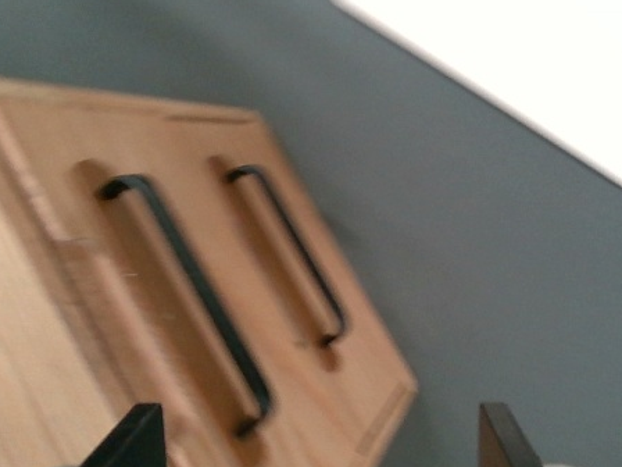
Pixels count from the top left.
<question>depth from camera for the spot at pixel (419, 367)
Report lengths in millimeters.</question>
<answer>Approximately 561 millimeters.</answer>
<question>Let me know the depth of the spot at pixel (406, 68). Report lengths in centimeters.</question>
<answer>Approximately 50.4 centimeters.</answer>
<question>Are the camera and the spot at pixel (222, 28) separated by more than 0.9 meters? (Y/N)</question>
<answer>N.</answer>
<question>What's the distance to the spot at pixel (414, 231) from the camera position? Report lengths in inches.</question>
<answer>Approximately 21.0 inches.</answer>
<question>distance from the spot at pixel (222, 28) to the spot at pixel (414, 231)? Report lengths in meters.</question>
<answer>Approximately 0.296 meters.</answer>
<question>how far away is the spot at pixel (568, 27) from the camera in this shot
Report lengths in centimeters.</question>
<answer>Approximately 43.5 centimeters.</answer>
